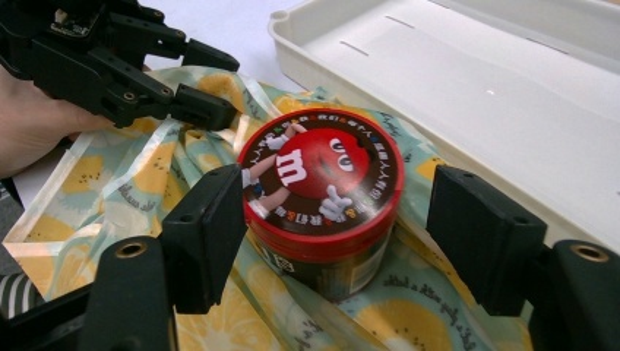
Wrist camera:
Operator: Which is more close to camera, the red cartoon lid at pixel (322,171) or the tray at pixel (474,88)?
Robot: The red cartoon lid
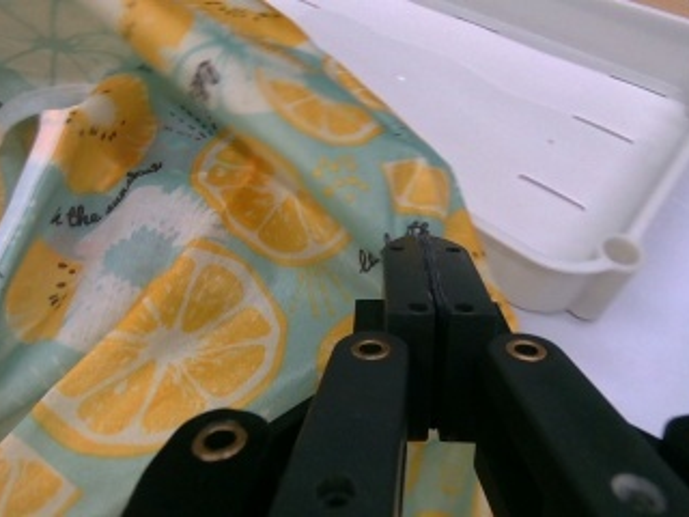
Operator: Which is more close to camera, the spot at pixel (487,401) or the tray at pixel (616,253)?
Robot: The spot at pixel (487,401)
